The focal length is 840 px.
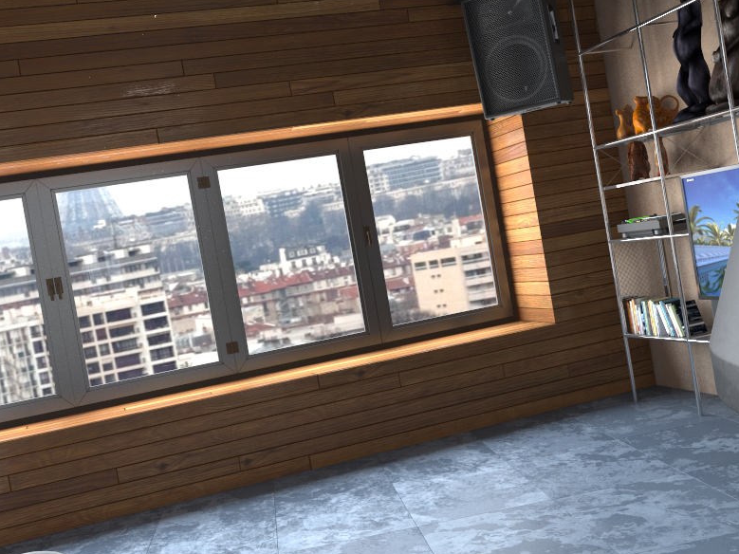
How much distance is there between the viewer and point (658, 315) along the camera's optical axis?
16.1 ft

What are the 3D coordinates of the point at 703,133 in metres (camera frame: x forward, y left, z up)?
(4.78, -1.86, 0.80)

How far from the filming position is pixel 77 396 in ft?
15.9

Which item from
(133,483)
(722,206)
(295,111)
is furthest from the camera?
(295,111)

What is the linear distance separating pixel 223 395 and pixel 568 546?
86.2 inches

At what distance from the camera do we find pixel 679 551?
2.96 metres

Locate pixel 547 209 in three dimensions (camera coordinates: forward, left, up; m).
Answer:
(5.34, -1.12, 0.43)

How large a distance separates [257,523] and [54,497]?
1180mm

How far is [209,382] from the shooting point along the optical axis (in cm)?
509

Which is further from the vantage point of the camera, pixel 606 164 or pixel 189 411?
pixel 606 164

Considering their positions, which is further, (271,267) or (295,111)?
(271,267)

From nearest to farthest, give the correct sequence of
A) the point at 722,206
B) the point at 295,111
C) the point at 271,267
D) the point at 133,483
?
the point at 722,206
the point at 133,483
the point at 295,111
the point at 271,267

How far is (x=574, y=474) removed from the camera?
3980 mm

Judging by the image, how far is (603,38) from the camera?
17.9 ft

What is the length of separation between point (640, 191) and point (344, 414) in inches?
91.8

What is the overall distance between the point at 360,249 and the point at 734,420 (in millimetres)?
2357

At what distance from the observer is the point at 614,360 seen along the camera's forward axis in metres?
5.47

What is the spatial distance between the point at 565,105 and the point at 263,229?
2069 mm

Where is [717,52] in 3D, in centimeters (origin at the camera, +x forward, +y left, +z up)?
(421, -171, 111)

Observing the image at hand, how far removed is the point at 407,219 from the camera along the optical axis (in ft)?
18.2

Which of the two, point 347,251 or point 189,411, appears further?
point 347,251

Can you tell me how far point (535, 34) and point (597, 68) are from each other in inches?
40.2

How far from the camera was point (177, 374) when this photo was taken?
5.02 metres
